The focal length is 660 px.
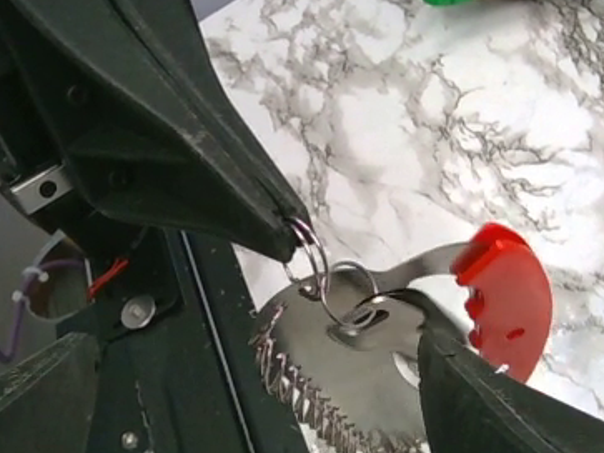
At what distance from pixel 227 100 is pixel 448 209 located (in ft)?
0.999

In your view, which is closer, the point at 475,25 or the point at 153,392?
the point at 153,392

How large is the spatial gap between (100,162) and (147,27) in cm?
5.1

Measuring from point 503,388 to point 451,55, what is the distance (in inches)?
18.71

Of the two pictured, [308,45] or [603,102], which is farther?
[308,45]

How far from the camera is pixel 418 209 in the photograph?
46.5 centimetres

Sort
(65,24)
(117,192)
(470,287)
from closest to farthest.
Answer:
(65,24) < (470,287) < (117,192)

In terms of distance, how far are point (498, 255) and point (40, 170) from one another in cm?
14.4

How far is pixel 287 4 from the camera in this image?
26.62 inches

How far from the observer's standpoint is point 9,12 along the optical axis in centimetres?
17.4

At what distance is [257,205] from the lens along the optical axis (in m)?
0.169

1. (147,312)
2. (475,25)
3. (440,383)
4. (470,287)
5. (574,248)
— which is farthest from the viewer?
(475,25)

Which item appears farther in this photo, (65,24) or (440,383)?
(65,24)

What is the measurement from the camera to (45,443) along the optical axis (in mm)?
113

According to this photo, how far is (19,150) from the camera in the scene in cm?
20.7

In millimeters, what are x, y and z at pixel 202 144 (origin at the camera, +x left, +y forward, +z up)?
(26, 170, 21)

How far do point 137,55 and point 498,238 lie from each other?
11.0 centimetres

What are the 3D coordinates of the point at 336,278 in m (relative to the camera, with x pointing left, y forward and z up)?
(-0.009, 0.163, -0.013)

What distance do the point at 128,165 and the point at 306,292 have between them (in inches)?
3.20

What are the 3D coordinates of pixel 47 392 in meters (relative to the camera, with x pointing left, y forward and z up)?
(0.046, 0.114, -0.030)

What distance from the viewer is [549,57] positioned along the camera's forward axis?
50.1 cm

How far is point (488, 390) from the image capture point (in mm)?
104

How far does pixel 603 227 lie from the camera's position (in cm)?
40.4
